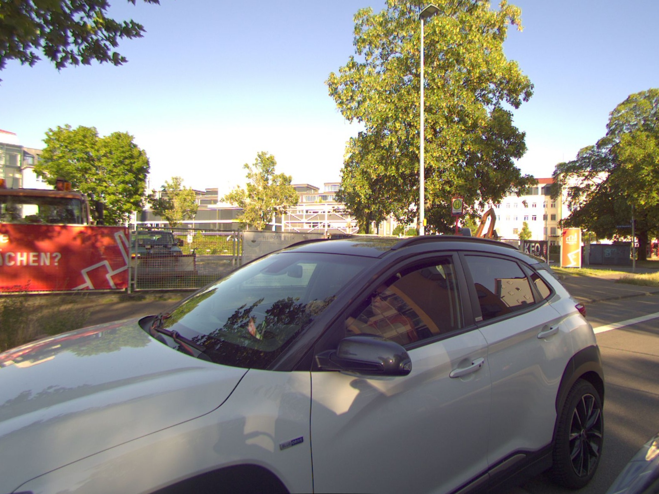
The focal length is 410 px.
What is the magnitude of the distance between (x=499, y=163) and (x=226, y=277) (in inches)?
642

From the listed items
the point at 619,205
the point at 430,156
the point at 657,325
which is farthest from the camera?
the point at 619,205

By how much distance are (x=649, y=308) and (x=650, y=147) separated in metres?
13.4

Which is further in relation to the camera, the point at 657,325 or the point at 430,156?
the point at 430,156

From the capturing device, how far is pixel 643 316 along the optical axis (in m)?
9.46

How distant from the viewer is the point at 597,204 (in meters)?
37.3

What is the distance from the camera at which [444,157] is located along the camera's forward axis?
15840 mm

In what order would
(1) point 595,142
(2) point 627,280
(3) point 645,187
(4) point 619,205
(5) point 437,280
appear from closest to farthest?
(5) point 437,280, (2) point 627,280, (3) point 645,187, (4) point 619,205, (1) point 595,142

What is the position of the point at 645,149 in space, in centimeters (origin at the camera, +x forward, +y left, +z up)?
(2011, -1559, 463)

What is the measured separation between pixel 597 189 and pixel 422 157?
108ft

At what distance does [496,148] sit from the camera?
1685cm

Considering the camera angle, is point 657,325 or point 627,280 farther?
point 627,280

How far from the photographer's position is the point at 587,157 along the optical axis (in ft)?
132

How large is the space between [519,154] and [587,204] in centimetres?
2870

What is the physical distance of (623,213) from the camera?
3382 cm

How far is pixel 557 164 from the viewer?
131 feet

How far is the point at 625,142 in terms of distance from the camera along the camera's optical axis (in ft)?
69.6

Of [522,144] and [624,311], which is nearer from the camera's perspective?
[624,311]

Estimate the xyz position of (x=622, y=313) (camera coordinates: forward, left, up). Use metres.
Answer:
(9.89, -7.07, -1.55)

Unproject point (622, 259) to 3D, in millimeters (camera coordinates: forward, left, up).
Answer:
(33634, -24129, -1017)

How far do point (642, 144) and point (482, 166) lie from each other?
1203cm

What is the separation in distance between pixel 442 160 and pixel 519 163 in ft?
10.3

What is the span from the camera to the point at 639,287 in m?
16.0
